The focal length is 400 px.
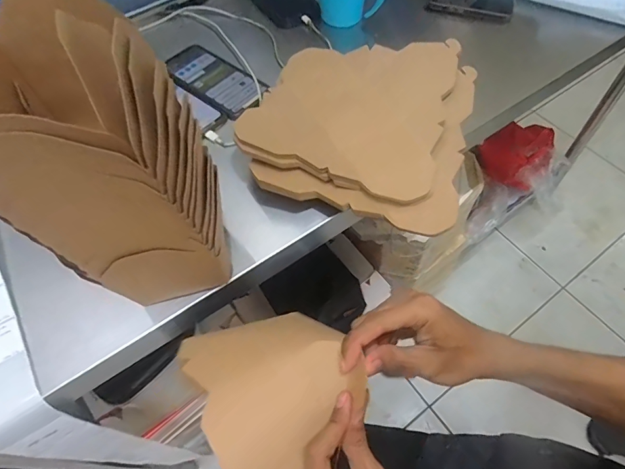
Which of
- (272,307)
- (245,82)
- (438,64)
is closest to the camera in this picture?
(438,64)

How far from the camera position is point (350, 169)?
48.2 centimetres

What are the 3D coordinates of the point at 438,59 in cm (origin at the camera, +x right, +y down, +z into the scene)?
(16.8, -23.1, 51.3)

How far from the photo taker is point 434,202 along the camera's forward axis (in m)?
0.45

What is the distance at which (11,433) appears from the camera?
0.39 meters

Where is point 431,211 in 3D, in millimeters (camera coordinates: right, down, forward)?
(136, -27, 444)

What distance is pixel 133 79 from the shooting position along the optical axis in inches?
8.98

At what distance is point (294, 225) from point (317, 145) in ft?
0.39

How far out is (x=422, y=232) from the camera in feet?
1.42

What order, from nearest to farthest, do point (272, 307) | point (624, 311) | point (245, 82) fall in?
point (245, 82)
point (272, 307)
point (624, 311)

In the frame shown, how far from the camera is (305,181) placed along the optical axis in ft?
1.50

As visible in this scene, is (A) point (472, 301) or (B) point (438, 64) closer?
(B) point (438, 64)

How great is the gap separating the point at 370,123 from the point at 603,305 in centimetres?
118.0

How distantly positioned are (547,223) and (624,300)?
0.33 meters

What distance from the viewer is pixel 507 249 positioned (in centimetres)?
136.8

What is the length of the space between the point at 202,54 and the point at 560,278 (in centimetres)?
136.3

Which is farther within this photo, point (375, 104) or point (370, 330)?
point (375, 104)

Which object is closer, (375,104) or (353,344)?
(353,344)

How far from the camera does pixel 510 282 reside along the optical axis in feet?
4.04

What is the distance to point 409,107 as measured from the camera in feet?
1.66

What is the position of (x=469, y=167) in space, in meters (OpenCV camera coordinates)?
(0.328, -0.140, 0.802)

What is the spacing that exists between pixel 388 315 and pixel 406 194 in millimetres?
202

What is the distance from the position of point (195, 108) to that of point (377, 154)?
0.27m
